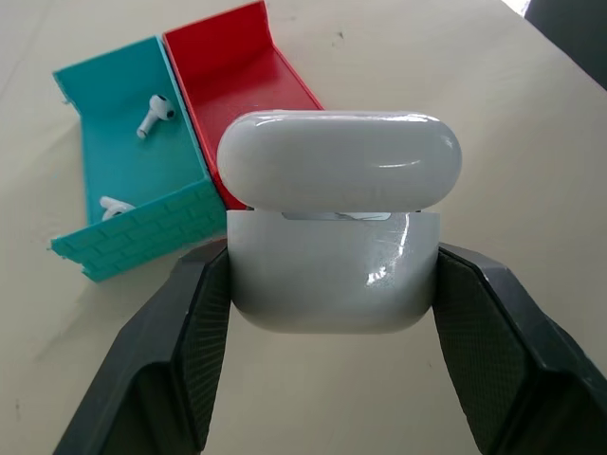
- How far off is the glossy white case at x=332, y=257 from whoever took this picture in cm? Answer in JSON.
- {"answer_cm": 8.3}
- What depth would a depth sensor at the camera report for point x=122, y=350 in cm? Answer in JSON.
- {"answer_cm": 6.1}
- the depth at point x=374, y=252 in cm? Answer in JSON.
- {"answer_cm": 8.3}
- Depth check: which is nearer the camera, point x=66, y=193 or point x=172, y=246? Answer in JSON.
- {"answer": "point x=172, y=246"}
